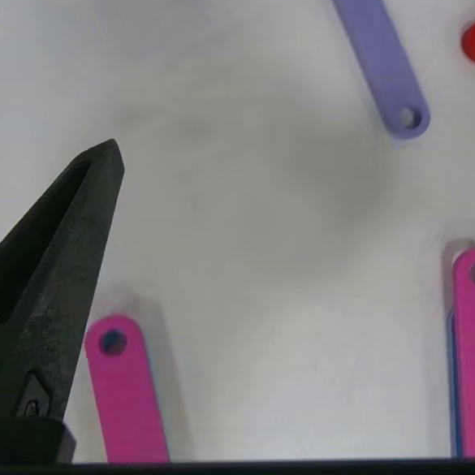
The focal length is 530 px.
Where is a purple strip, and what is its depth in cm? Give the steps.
Position in the image: (373, 35)
Opposite edges: (352, 46), (394, 27)
Apparent size = √((394 − 352)² + (46 − 27)²) = 46 px
Physical size ≈ 1.9 cm
Distance = focal length × physical size ÷ apparent size = 530 × 1.9 ÷ 46 = 21.9 cm
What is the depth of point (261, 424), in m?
0.20
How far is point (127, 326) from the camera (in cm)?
18.9
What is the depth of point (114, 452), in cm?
18.6
